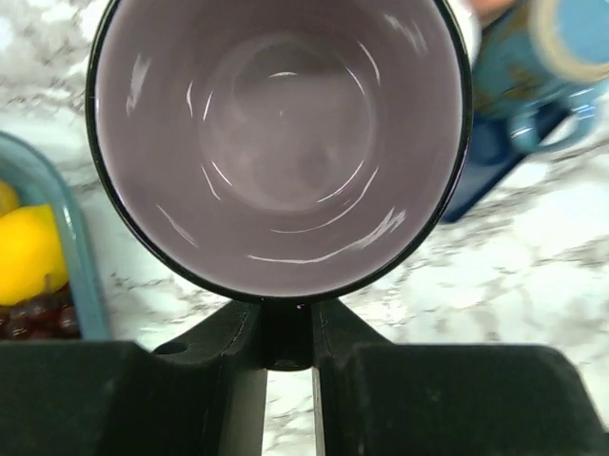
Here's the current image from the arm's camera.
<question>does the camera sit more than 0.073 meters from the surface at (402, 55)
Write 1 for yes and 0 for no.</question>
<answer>1</answer>
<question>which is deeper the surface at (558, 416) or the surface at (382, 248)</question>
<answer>The surface at (382, 248), it's more distant.</answer>
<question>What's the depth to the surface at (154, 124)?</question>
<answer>Roughly 0.109 meters.</answer>
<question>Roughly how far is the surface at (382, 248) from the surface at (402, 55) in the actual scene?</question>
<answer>approx 0.056 meters</answer>
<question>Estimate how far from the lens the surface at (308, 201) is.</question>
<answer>About 0.141 meters from the camera.</answer>
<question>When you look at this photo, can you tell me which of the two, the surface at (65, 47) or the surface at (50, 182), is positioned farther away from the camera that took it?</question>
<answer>The surface at (65, 47) is further away.</answer>
